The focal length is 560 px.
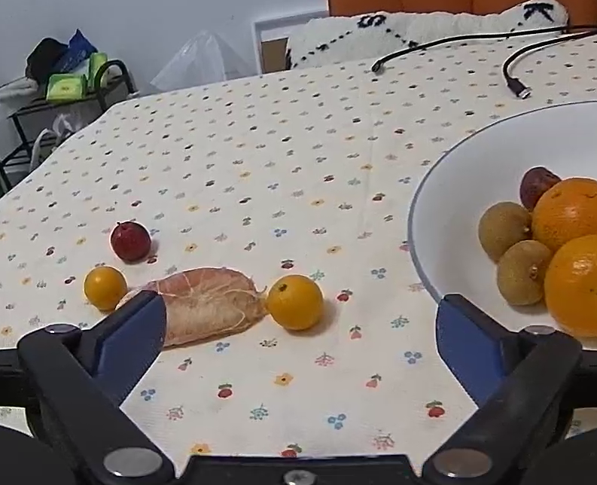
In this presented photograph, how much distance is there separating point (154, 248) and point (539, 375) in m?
0.299

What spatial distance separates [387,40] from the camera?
84.6cm

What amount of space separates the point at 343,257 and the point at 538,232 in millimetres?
107

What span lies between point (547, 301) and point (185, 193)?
272mm

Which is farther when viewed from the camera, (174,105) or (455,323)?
(174,105)

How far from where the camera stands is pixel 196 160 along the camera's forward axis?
1.460ft

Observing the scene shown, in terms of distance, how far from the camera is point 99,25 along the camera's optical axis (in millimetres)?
1870

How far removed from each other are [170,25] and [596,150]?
1810mm

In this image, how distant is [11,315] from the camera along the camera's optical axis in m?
0.320

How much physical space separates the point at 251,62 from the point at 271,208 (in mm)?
1542

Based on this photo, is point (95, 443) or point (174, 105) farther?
point (174, 105)

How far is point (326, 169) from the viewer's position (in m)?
0.387

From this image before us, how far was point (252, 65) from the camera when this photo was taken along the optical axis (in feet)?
5.873

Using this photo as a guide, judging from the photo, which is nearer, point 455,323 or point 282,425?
point 455,323

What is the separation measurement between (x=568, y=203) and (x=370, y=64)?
366 millimetres

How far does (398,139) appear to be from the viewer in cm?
39.7

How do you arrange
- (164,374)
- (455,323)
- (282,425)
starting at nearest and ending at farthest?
(455,323) < (282,425) < (164,374)

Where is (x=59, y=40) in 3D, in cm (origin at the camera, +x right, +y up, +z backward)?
(-93.0, 75.5, -193.0)

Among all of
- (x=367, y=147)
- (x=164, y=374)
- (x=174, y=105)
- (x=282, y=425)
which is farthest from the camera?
(x=174, y=105)

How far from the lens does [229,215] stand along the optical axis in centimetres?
36.3

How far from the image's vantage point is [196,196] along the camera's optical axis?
0.395 meters

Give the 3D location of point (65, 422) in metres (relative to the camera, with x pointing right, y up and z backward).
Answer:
(-0.030, -0.024, -0.067)

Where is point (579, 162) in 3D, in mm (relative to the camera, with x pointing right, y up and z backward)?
(158, 41, -287)
